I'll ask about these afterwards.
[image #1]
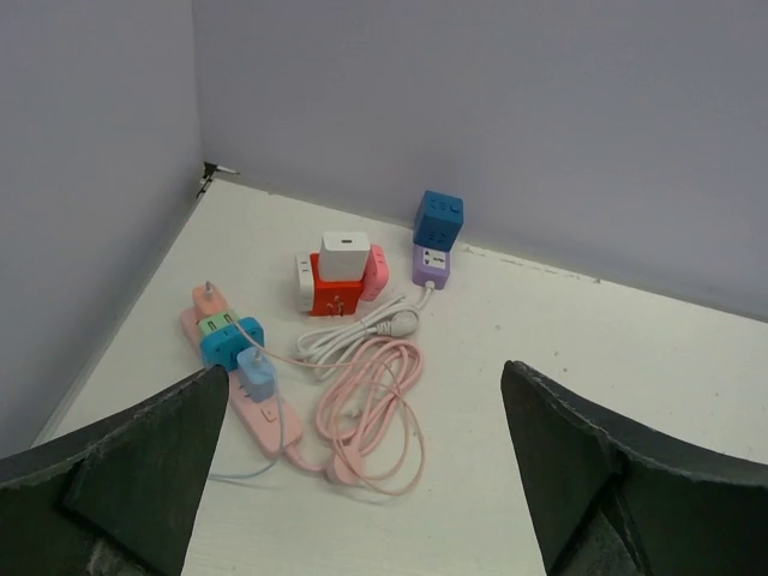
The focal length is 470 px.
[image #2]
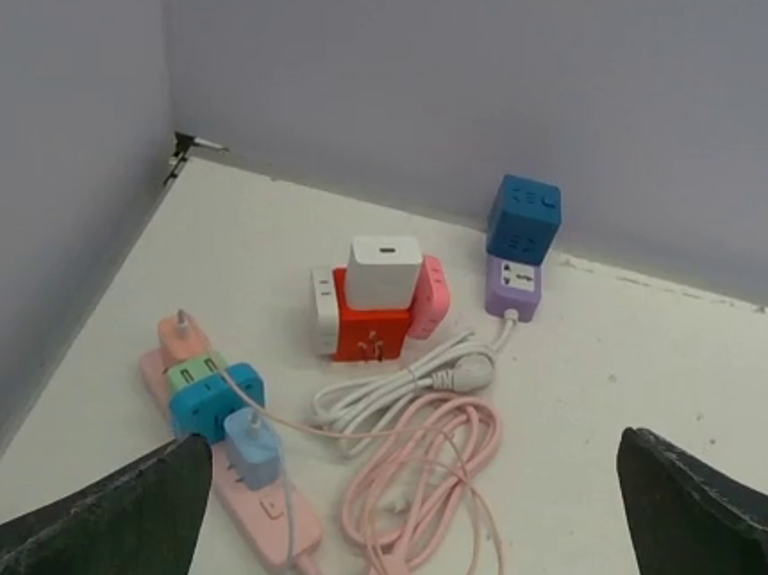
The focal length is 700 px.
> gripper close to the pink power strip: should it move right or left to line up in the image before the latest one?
Left
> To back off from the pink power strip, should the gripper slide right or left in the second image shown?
Right
